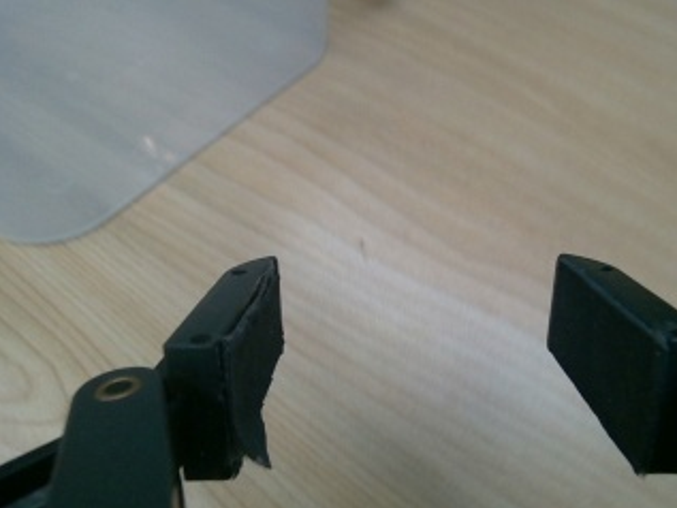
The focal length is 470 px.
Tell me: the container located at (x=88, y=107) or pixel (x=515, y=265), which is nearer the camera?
pixel (x=515, y=265)
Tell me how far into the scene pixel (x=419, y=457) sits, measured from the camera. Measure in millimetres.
140 mm
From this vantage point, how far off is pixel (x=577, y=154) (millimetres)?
207 mm
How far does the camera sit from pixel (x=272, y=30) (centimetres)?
24.0 cm
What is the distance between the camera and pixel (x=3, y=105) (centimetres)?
20.7 cm
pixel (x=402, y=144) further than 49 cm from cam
no
